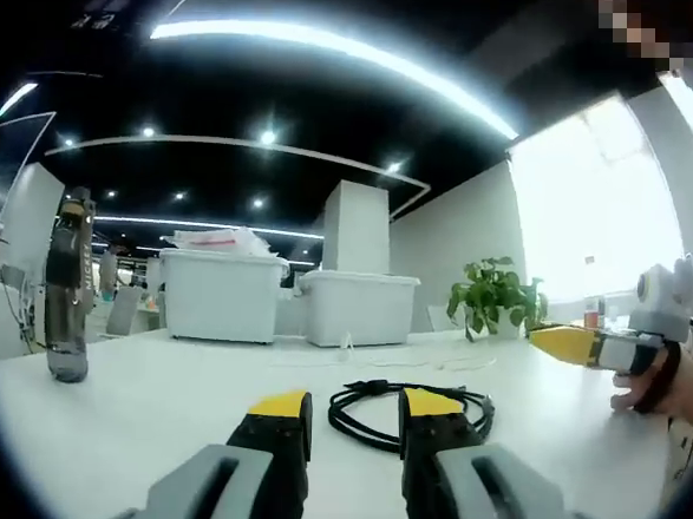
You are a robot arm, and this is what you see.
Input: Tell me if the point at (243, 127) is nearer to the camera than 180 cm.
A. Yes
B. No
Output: B
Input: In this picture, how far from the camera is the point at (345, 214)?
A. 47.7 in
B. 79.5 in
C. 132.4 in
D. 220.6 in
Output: C
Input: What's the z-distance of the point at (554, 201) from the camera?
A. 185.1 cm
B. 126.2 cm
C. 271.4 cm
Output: A
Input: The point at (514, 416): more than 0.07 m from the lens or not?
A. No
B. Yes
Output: B
